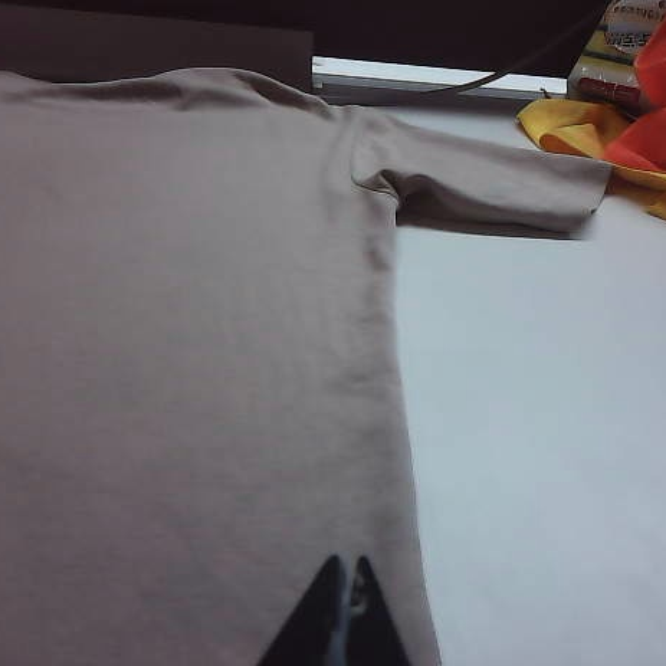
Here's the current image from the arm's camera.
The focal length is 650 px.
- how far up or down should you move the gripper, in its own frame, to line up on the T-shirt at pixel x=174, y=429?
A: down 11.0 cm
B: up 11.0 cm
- A
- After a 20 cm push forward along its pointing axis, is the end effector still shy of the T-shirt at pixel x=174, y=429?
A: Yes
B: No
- B
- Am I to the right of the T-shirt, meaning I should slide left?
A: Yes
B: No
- A
